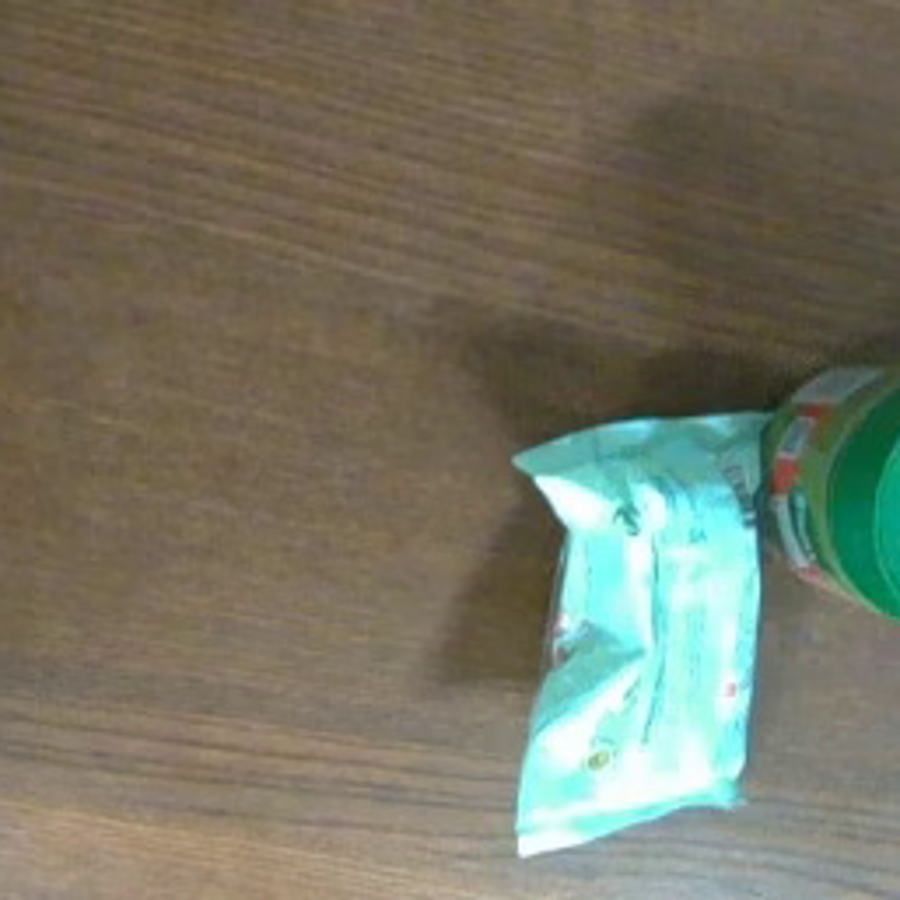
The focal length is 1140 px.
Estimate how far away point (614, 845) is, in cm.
36.6
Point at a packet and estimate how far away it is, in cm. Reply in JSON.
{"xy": [646, 481], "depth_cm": 29.8}
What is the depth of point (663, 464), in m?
0.305
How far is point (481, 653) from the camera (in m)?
0.353
